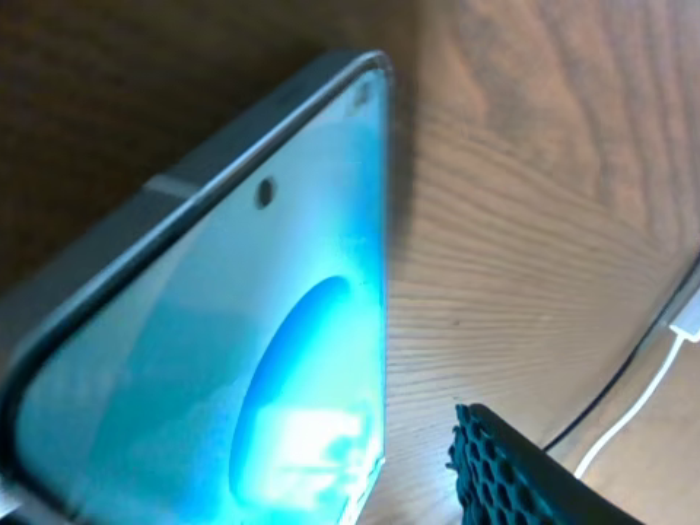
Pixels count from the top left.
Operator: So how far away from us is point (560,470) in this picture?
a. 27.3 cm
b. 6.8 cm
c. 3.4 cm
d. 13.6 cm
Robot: b
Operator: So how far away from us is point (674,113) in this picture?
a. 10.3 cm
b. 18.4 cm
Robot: b
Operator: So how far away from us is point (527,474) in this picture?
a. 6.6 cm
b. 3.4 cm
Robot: a
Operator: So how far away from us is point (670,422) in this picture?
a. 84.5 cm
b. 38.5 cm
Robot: a
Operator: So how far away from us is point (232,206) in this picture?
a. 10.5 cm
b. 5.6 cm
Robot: b
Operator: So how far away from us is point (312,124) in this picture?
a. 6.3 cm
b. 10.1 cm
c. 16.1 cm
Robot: a
